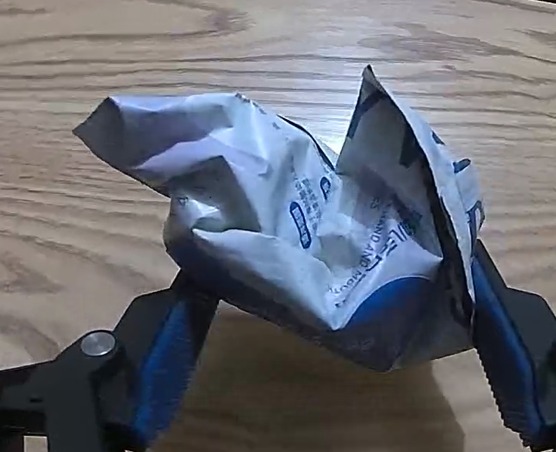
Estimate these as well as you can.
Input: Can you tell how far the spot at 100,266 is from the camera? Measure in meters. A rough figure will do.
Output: That's 0.17m.
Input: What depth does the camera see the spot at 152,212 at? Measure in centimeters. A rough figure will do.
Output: I'd estimate 18cm.
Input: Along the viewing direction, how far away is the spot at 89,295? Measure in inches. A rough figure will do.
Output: Around 6in.
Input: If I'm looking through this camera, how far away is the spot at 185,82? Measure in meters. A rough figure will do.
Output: Roughly 0.21m.
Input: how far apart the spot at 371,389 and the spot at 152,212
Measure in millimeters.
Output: Around 102mm.
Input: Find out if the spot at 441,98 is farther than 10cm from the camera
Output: yes
